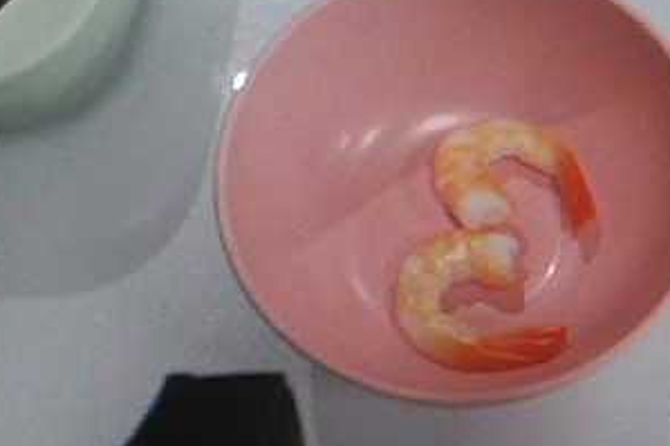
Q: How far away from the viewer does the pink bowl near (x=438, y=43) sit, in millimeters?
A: 339 millimeters.
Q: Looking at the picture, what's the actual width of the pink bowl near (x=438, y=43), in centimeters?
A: 13.3 centimeters.
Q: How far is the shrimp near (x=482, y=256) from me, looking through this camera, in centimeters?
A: 32.8 centimeters.
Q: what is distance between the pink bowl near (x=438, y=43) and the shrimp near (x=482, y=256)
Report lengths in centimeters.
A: 6.7 centimeters.
